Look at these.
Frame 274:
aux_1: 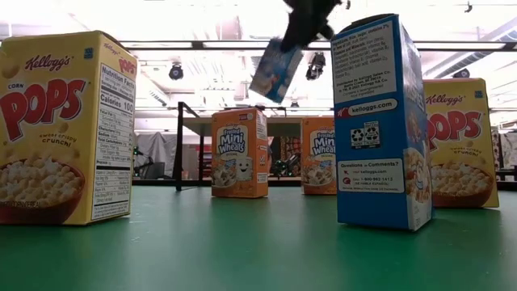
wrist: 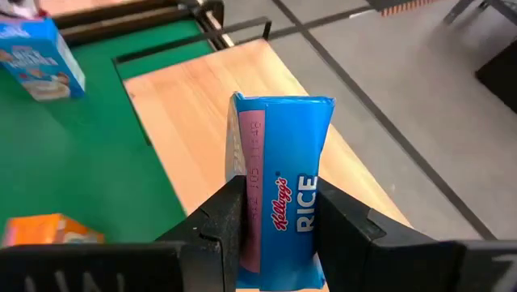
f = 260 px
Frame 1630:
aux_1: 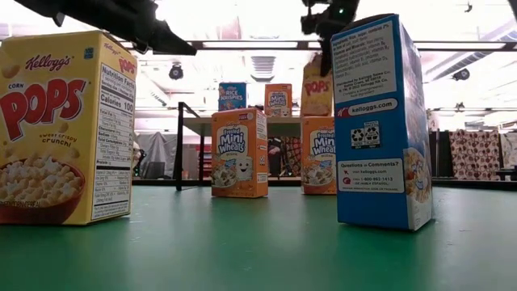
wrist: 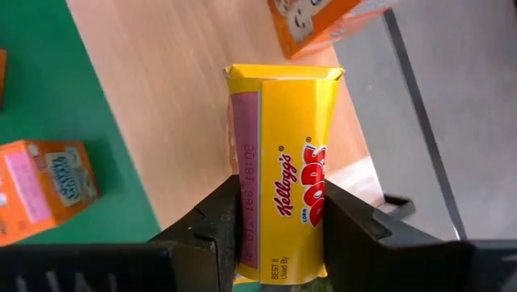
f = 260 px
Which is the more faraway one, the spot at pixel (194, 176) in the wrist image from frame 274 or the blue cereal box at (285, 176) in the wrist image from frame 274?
The spot at pixel (194, 176) in the wrist image from frame 274
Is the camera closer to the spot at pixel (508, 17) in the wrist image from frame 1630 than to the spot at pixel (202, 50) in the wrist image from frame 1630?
No
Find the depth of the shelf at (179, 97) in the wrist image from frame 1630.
8.2 inches
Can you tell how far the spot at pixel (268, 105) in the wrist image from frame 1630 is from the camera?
3.0 inches
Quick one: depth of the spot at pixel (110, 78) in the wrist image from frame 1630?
7.7 inches
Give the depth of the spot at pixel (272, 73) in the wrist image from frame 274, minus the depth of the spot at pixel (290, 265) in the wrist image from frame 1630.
10.1 inches
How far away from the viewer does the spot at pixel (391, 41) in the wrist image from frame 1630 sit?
49.5 inches
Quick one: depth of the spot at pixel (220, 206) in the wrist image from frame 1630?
3.0 inches
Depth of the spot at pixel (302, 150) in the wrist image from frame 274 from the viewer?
3.2 inches
